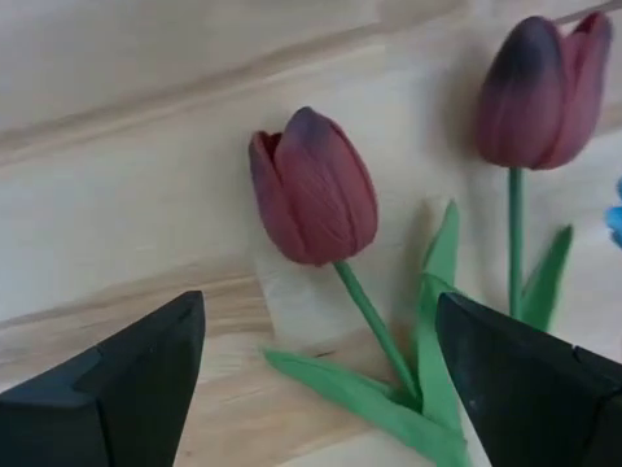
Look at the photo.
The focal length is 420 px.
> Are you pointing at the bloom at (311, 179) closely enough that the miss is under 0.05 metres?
Yes
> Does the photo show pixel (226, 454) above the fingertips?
No.
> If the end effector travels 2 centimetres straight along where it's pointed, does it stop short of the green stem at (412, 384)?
Yes
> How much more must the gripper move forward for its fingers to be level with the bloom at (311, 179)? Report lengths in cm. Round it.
About 2 centimetres along the axis.
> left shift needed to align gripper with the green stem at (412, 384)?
No
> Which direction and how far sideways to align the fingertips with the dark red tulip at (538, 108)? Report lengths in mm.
Looks like 62 millimetres to the right.
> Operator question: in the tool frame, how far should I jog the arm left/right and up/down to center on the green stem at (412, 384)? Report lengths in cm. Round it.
Shift 4 centimetres to the right and 5 centimetres down.
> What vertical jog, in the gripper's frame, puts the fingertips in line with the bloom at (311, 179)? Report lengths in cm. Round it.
The up/down move of the end effector in its own frame that lines it up with the bloom at (311, 179) is 3 centimetres up.
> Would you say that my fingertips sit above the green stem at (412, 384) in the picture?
Yes.
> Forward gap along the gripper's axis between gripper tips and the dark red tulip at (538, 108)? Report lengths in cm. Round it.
3 centimetres or so.
